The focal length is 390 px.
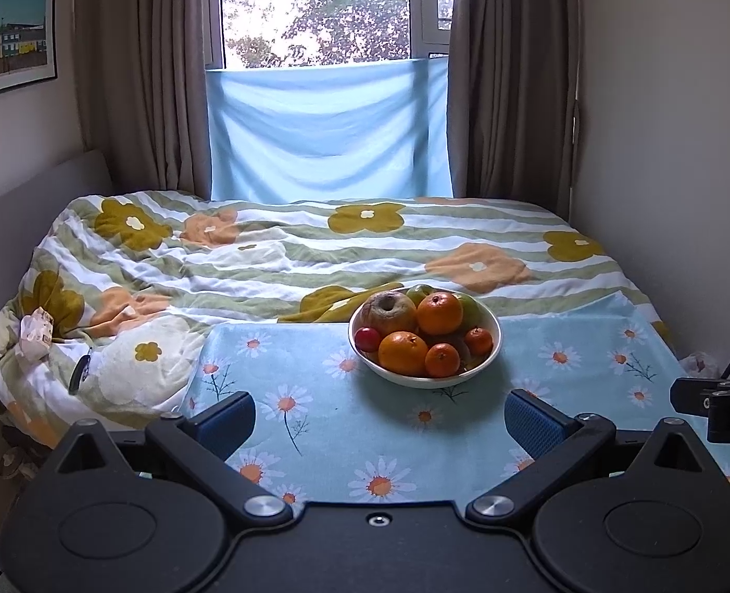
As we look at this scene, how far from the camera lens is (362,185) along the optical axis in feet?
5.706

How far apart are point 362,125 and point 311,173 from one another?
0.320m

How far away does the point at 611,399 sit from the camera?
0.400 metres

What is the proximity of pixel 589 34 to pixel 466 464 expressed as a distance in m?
1.604

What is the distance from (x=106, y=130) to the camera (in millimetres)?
1367

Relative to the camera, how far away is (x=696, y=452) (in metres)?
0.062

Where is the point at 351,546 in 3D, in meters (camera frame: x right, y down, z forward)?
(-0.003, 0.039, 0.052)

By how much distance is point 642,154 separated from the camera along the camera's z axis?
96.2 cm

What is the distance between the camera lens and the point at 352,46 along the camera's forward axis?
144.9cm

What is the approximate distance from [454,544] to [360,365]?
0.440 meters

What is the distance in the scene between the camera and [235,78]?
1.473 metres

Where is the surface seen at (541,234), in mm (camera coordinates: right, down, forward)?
(604, -218, 1227)

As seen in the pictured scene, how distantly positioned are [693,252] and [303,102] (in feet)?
5.225

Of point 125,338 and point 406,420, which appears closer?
point 406,420

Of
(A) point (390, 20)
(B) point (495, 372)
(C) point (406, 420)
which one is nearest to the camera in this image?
(C) point (406, 420)

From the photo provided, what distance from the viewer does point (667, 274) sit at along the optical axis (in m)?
0.912

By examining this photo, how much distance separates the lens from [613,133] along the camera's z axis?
43.28 inches

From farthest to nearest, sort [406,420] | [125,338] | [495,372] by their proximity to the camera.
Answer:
[125,338]
[495,372]
[406,420]

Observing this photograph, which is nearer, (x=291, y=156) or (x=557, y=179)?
(x=557, y=179)

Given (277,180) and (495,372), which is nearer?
(495,372)

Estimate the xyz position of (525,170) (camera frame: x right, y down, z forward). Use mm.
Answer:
(696, -555, 1529)

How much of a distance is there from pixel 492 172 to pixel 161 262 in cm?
135.0

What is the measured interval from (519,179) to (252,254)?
115.4 cm
